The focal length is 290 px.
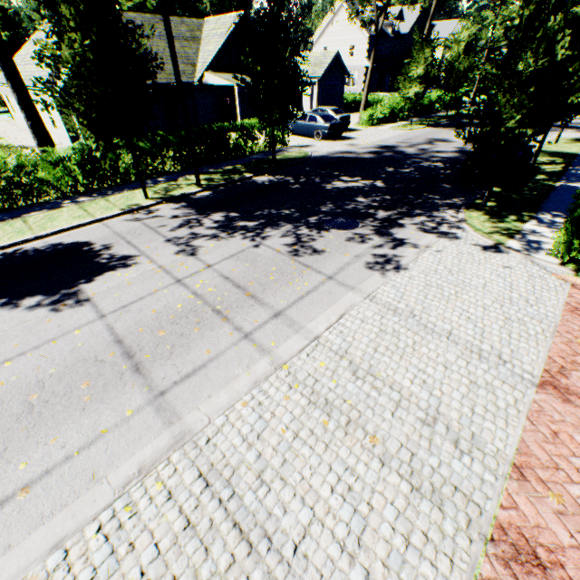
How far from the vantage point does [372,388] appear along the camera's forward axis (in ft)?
15.3

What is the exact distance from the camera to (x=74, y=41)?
26.6 feet

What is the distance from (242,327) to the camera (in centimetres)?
587

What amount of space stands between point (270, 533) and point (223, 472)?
2.93 ft

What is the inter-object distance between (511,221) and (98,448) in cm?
1226

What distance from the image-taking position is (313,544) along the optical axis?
3.16 metres

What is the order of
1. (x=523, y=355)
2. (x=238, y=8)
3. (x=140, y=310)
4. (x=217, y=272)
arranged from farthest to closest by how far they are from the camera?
1. (x=238, y=8)
2. (x=217, y=272)
3. (x=140, y=310)
4. (x=523, y=355)

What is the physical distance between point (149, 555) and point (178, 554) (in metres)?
0.31

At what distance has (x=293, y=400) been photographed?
4.55 m

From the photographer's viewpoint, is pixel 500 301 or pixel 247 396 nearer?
pixel 247 396

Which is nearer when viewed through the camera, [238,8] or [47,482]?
[47,482]

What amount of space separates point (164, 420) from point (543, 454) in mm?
5278

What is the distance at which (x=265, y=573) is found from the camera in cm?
298

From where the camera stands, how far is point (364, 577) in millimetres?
2963

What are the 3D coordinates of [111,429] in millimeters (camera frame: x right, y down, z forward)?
(-2600, 2031, 4234)

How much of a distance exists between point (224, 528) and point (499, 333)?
5.72 m

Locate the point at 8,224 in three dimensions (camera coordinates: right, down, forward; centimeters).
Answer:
(-953, -222, 982)

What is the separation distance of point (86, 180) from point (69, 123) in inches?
135

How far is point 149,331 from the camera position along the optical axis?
582 cm

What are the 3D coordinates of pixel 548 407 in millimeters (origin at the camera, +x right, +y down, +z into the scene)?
(3945, 1789, 4422)

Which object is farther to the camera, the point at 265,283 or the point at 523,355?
the point at 265,283

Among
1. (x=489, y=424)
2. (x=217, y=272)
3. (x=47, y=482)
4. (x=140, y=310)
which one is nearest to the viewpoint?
(x=47, y=482)

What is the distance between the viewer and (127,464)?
12.6 feet
